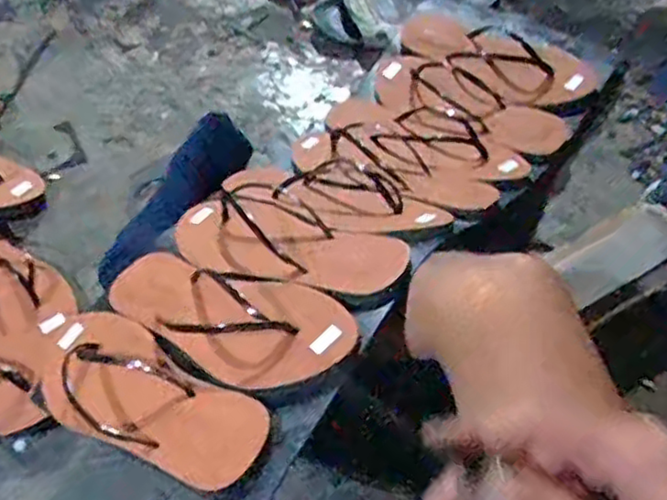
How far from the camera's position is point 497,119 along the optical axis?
795 millimetres

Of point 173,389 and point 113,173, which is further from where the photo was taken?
point 113,173

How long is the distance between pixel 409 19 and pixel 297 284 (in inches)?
20.59

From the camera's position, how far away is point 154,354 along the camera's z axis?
540mm

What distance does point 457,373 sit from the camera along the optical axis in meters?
0.521

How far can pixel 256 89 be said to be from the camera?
0.907 m

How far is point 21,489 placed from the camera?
0.618 meters

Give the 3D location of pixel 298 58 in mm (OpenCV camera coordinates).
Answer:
(-49, -266, 941)

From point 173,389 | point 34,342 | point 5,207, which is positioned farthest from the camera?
point 5,207

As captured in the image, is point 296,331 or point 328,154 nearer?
point 296,331

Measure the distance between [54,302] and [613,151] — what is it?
0.646m

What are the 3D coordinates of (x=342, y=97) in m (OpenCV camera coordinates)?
(0.011, -0.199, 0.889)

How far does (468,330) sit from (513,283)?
0.049 m

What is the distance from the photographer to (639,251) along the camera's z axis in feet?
2.267

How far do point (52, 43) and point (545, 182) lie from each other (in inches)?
27.61

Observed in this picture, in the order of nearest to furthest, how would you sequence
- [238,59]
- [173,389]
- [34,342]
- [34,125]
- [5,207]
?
[173,389] < [34,342] < [5,207] < [34,125] < [238,59]

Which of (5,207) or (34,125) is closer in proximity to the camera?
(5,207)

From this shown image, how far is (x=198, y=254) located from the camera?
62.4 cm

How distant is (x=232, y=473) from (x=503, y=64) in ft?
1.957

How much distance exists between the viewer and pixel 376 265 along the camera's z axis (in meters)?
0.567

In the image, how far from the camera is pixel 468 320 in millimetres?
529

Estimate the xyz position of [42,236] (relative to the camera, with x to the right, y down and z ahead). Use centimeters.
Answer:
(-33.3, -1.5, 76.2)

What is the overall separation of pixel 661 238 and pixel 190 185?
485 millimetres
